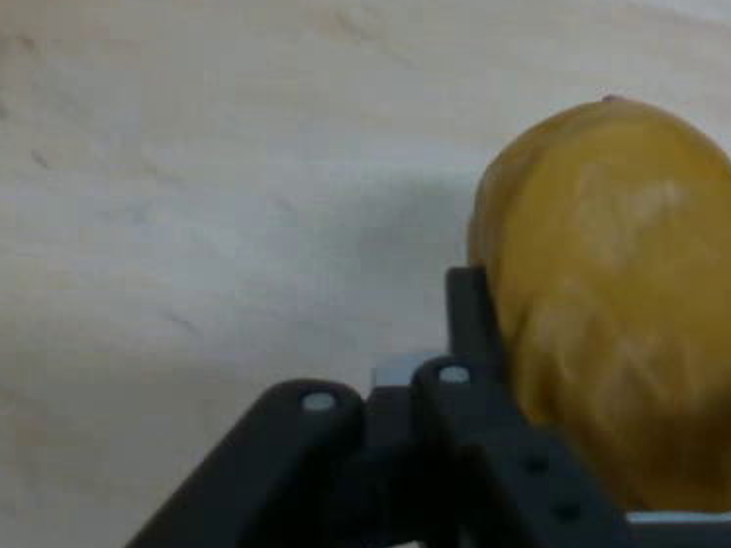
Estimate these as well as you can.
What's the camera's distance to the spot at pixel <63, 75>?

~28.6 centimeters

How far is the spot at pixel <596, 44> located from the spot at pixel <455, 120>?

~3.9 centimeters

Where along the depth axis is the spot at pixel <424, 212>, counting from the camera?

~27.7 centimeters

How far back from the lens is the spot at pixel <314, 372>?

~27.2 centimeters

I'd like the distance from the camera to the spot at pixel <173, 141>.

~28.2 centimeters

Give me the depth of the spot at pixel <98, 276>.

~27.8 centimeters

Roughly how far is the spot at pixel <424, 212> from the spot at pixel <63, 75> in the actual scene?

~9.3 centimeters

